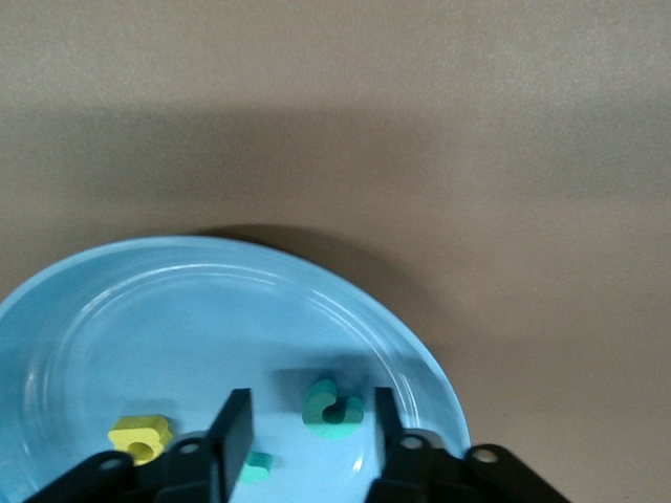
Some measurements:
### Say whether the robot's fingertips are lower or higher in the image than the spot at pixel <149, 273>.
In the image, the robot's fingertips appear lower than the spot at pixel <149, 273>.

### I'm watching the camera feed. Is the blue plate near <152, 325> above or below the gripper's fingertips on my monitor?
The blue plate near <152, 325> appears above the gripper's fingertips in the shot.

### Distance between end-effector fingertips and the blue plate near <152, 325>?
Close to 7.3 cm.

